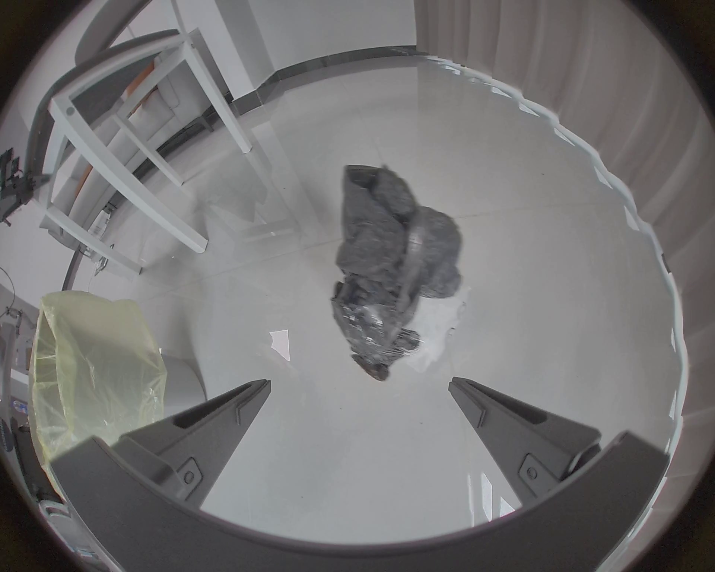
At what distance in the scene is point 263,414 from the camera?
20.9 centimetres
